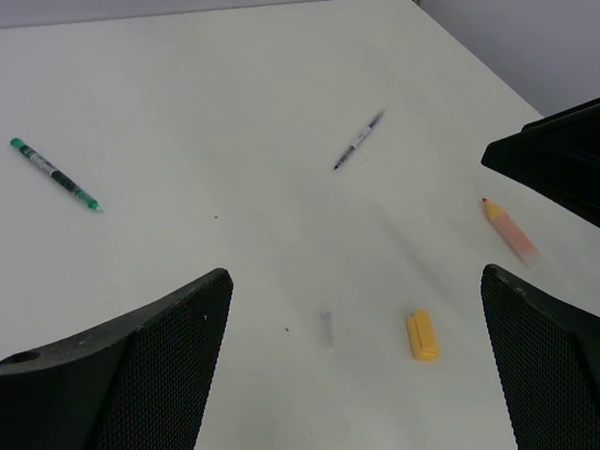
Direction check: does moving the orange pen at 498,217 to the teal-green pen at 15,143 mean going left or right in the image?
Left

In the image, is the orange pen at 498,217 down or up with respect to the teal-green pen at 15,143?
Down

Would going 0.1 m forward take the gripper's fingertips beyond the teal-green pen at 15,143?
Nope

